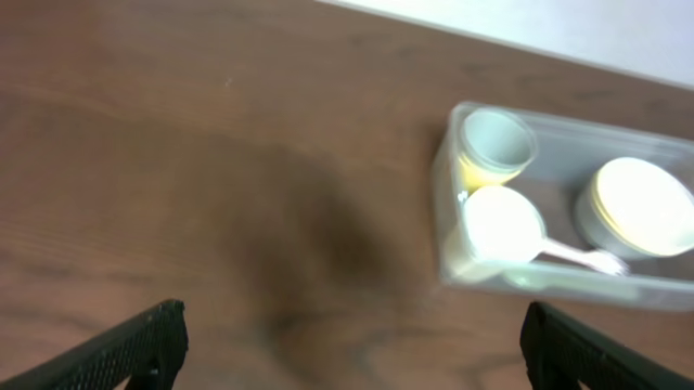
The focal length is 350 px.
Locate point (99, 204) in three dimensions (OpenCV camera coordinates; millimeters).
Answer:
(-261, 5, 364)

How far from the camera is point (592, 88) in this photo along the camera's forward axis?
0.61m

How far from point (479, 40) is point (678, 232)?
16.85 inches

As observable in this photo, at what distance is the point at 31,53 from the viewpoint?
45.6cm

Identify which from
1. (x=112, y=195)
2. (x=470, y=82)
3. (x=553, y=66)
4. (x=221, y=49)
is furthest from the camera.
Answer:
(x=553, y=66)

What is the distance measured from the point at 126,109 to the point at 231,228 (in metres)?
0.21

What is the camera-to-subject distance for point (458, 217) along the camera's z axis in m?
0.32

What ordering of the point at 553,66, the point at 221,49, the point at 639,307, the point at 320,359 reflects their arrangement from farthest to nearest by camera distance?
the point at 553,66, the point at 221,49, the point at 639,307, the point at 320,359

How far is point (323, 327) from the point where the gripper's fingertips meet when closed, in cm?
25.8

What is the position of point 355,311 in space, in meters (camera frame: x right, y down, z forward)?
(0.006, 0.111, 0.348)

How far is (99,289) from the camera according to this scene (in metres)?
0.32

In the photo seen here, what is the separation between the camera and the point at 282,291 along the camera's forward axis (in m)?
0.35

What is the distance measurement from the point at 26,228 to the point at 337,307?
31.4cm

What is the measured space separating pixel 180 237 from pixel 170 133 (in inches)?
5.58

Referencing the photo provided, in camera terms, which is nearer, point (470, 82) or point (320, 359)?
point (320, 359)

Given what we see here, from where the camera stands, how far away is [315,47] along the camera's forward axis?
0.55 m

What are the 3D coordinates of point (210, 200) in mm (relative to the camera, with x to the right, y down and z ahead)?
(-152, 2, 386)

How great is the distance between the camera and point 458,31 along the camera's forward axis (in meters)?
0.63

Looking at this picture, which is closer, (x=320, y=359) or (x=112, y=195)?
(x=320, y=359)

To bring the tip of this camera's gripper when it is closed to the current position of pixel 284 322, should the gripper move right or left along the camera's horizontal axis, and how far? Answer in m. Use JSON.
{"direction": "left", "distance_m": 0.060}

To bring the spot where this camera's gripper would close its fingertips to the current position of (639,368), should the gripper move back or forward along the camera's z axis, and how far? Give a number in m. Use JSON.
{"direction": "back", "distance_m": 0.035}

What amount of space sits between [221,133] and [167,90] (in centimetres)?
10.4

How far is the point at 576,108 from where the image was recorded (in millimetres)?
575

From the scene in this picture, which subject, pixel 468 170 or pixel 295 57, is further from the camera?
pixel 295 57

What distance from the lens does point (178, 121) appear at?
1.426ft

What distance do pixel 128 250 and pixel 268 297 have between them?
0.15m

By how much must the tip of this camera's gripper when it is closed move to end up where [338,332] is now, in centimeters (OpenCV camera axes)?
(-0.9, 9.3, 24.1)
